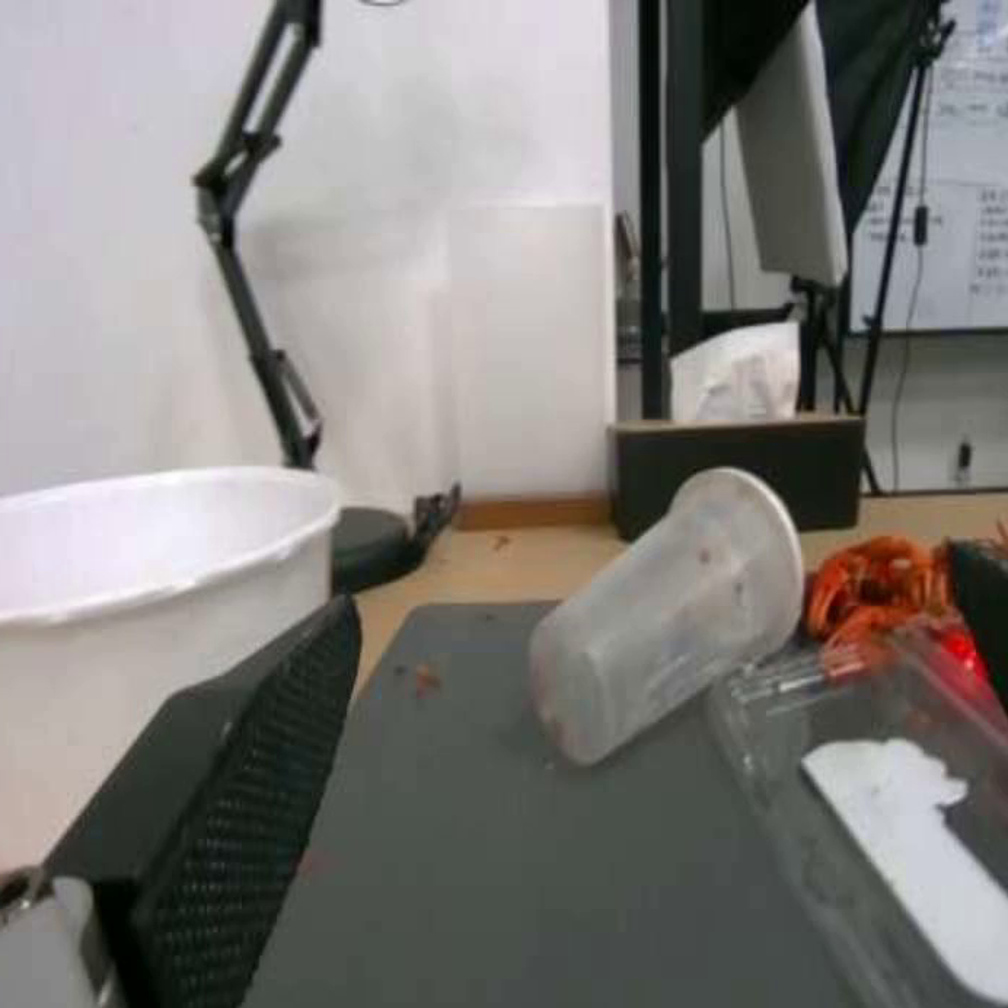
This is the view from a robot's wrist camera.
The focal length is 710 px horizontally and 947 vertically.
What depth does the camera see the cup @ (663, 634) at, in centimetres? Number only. 34.2
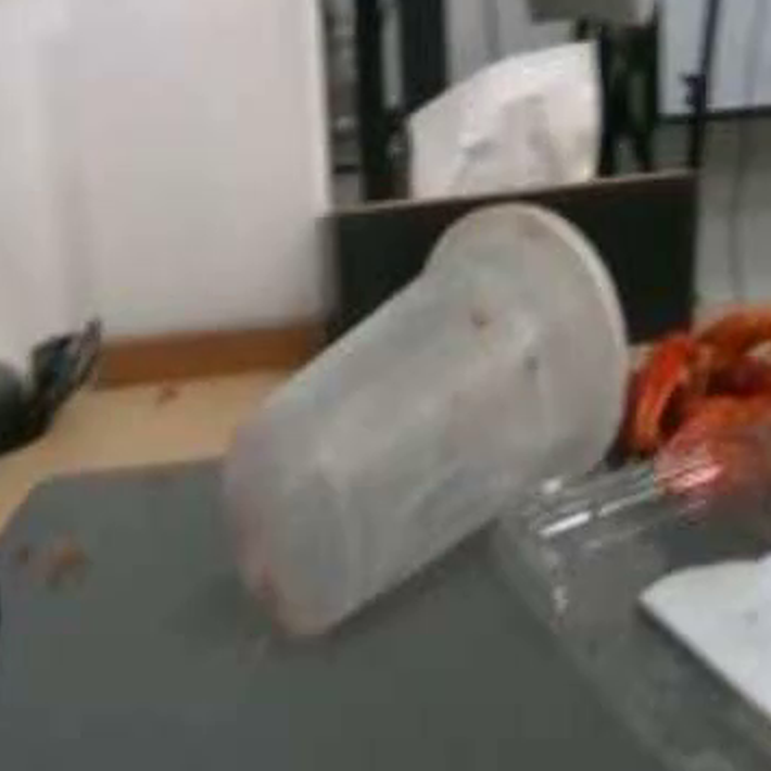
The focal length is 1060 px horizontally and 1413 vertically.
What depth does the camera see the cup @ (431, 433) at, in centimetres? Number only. 34.0
